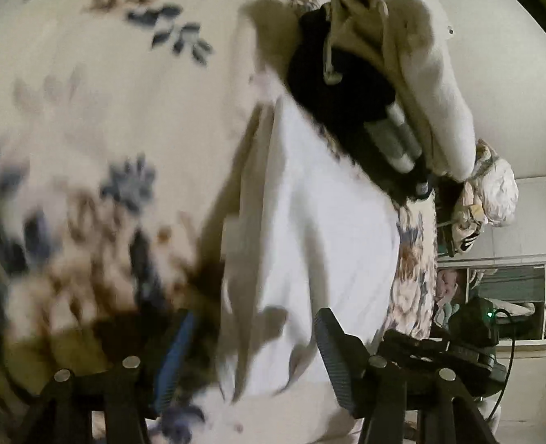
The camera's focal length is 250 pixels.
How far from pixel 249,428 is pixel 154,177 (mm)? Somewhere around 189 mm.
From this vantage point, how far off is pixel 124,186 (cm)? Around 11.5 cm.
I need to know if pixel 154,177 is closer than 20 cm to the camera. Yes.
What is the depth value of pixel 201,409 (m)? Looks like 0.122 m.
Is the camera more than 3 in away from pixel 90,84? Yes.
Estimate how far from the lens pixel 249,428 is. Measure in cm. About 14.1 cm from the camera.
